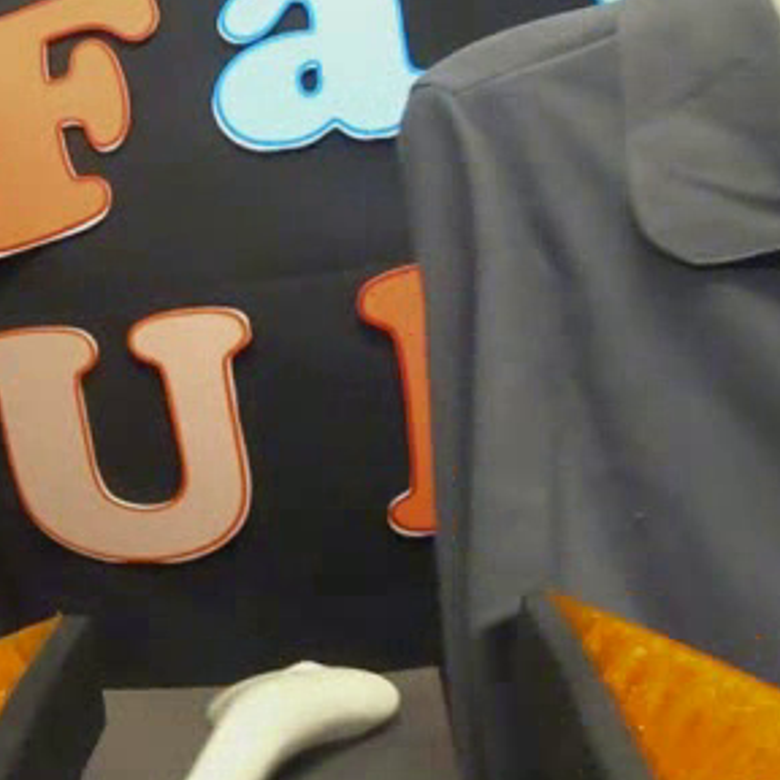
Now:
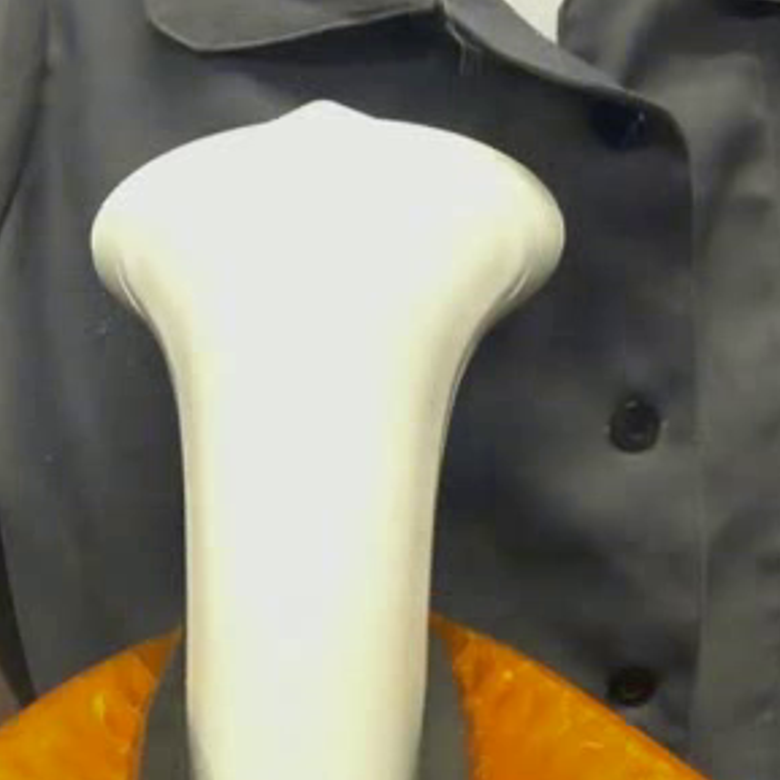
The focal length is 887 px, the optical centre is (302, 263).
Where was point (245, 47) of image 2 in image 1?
[738, 259]
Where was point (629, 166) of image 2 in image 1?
out of view
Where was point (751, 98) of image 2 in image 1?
out of view
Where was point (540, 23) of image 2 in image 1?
out of view
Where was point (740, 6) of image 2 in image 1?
out of view
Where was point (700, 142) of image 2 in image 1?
out of view
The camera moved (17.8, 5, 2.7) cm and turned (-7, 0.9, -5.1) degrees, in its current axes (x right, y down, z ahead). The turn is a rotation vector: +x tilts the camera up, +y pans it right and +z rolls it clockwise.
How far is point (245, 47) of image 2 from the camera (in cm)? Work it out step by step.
Match in image 1: (738, 259)
Lens distortion: too large to triangulate
Depth ≈ 27.1 cm
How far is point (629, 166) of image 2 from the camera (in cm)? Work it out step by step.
Match in image 1: out of view, so can't triangulate
Depth ≈ 25.0 cm
